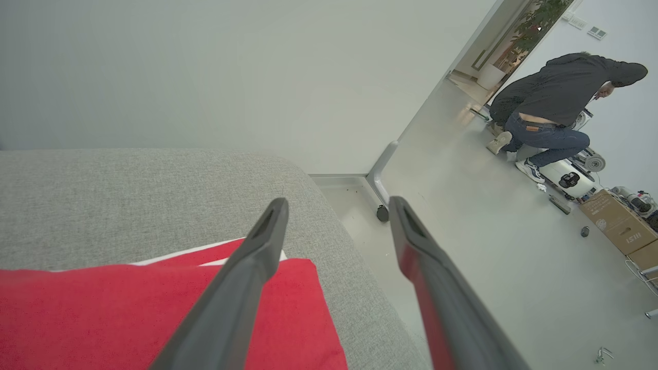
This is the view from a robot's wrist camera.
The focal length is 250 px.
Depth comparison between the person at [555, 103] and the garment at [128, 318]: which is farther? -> person
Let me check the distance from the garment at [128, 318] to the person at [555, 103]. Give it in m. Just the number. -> 2.326
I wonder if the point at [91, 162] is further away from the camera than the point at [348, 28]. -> no
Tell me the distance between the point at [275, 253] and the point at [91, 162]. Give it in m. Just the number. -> 0.262
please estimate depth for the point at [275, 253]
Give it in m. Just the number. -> 0.089
